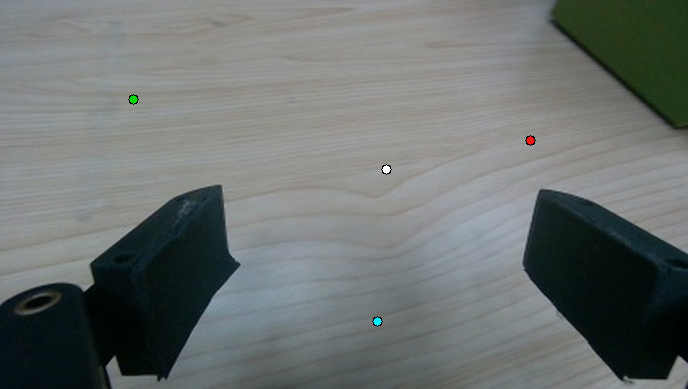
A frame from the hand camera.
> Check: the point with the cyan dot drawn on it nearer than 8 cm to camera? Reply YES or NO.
NO.
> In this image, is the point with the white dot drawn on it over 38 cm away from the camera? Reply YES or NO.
NO.
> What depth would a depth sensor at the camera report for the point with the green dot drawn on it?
I'd estimate 18.4 cm.
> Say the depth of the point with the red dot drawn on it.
18.2 cm or so.
